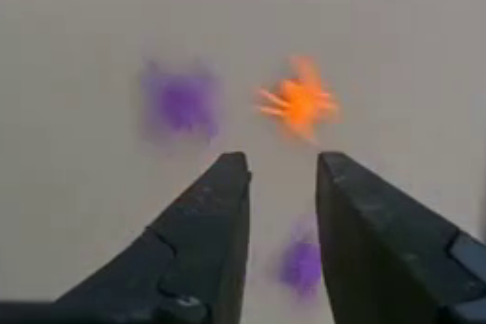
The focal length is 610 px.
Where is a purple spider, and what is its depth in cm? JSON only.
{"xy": [182, 115], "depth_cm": 21.8}
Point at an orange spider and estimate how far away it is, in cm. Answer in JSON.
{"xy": [303, 105], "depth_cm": 23.9}
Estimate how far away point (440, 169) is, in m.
0.272
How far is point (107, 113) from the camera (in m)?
0.207
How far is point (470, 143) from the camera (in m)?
0.280
